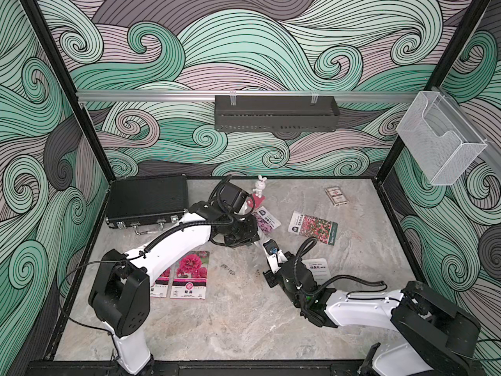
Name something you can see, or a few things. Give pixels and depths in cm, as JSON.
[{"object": "small seed packet", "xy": [337, 197], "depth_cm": 114.5}]
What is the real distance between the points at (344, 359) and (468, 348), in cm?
41.0
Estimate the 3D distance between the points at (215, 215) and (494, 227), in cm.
73.6
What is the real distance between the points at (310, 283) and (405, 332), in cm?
22.5
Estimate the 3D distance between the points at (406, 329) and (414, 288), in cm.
7.4
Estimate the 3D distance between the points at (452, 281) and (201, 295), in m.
0.783
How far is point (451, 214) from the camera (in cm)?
88.7
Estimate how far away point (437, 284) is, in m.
0.943
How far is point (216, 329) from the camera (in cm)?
83.9
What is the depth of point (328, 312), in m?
0.618
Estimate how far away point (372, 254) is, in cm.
100.4
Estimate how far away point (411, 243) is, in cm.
107.8
